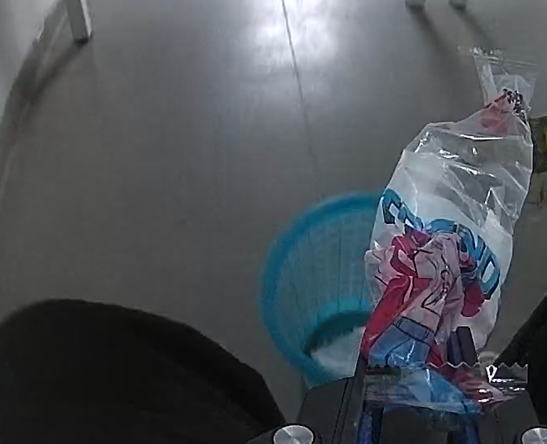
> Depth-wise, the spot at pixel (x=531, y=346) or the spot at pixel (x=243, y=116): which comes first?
The spot at pixel (x=531, y=346)
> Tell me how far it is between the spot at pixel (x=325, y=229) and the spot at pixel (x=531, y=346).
Around 0.311 meters
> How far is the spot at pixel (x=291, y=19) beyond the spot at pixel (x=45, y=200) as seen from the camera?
Around 0.389 meters
